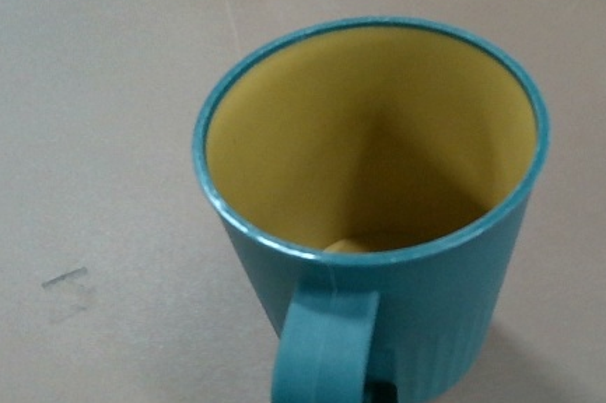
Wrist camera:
If a camera held a short fixed distance away must tile images to capture a whole object, which of the handle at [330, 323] or the cup would need fewer tiles? The handle.
If the ratio of the length of the handle to the length of the cup were reported as less than 1, would that be an error? No.
